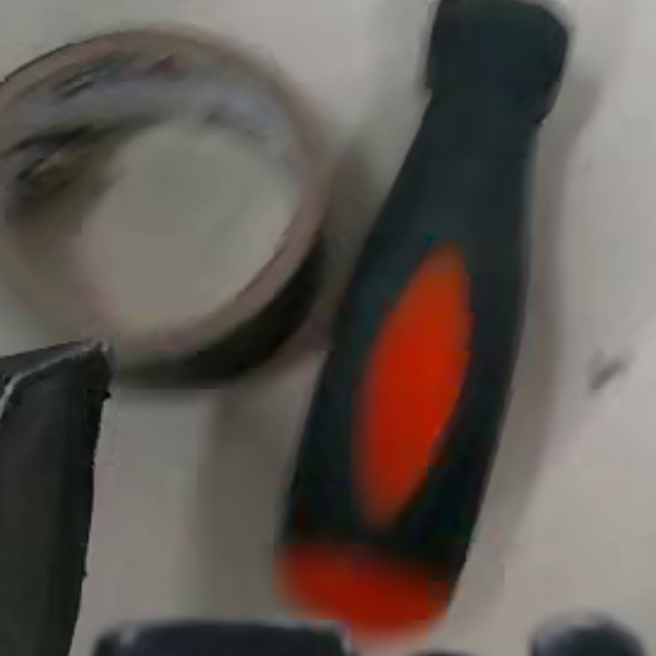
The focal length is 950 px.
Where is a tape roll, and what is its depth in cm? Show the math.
Pixel: (27, 159)
Edge pixels: (29, 65), (294, 330)
Span in pixels = √((294 - 29)² + (330 - 65)²) = 375 px
Real span ≈ 5.8 cm
Depth = focal length × real span / span in pixels = 950 × 5.8 / 375 = 14.7 cm
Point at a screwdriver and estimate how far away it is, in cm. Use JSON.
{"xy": [402, 433], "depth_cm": 12.2}
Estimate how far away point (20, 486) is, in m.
0.073
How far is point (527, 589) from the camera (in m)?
0.122
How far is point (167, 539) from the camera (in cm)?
12.2
